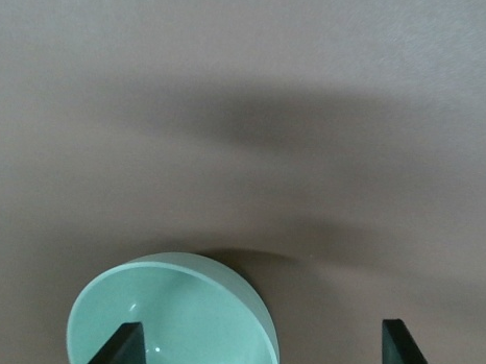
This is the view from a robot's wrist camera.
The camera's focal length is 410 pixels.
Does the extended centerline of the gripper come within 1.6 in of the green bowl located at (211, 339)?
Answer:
nope
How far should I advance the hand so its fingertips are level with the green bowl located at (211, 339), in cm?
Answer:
Measured along the approach axis, the fingertips are short of the green bowl located at (211, 339) by 11.6 cm.
